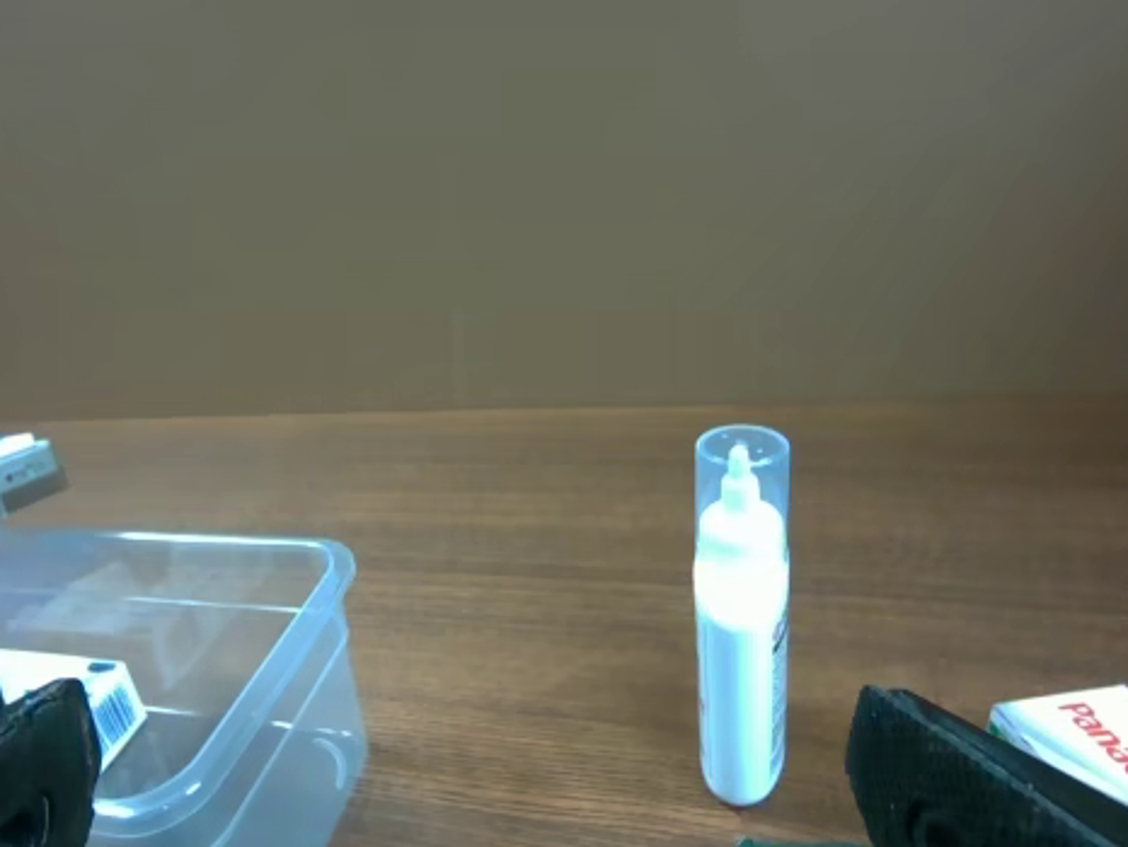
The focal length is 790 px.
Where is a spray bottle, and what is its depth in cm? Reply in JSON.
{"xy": [739, 451], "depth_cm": 25.0}
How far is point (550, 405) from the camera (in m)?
0.656
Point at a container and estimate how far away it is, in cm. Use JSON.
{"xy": [214, 608], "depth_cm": 33.9}
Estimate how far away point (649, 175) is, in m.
0.556
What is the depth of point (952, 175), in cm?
51.2
